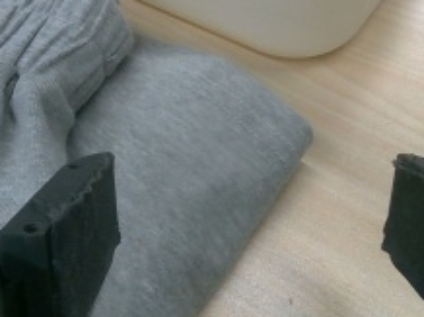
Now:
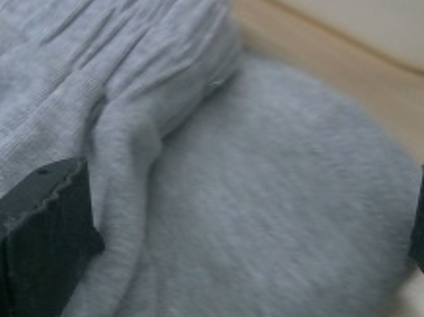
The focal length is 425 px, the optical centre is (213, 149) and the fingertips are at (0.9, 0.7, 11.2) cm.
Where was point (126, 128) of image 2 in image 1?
[37, 91]
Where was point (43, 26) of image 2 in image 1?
out of view
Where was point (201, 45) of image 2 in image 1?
[93, 26]
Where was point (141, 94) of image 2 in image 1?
[46, 66]
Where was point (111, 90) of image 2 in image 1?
[22, 67]
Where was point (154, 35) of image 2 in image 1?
[53, 22]
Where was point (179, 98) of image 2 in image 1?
[81, 69]
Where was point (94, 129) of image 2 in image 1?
[11, 98]
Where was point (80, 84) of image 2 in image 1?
out of view
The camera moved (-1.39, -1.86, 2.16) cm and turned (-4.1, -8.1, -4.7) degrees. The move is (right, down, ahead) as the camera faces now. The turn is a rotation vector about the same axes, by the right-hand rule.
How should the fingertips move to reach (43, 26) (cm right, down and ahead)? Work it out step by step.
Match in image 1: out of view, so can't triangulate
Depth by eye ≈ 11.9 cm
Right of the camera = (x − centre x) × depth / focal length = (43 − 213) × 11.9 / 425 = -4.8 cm
Down from the camera = (y − centre y) × depth / focal length = (26 − 149) × 11.9 / 425 = -3.4 cm
From the fingertips = (right, down, depth) − fingertips = (-4.8, -3.4, 11.9) − (0.9, 0.7, 11.2) = (-5.7, -4.1, 0.7) cm
Between the fingers? no
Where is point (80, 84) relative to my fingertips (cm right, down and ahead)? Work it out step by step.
Match in image 1: out of view, so can't triangulate
Depth by eye ≈ 9.8 cm
Right of the camera = (x − centre x) × depth / focal length = (80 − 213) × 9.8 / 425 = -3.1 cm
Down from the camera = (y − centre y) × depth / focal length = (84 − 149) × 9.8 / 425 = -1.5 cm
From the fingertips = (right, down, depth) − fingertips = (-3.1, -1.5, 9.8) − (0.9, 0.7, 11.2) = (-4.0, -2.2, -1.4) cm
Between the fingers? no
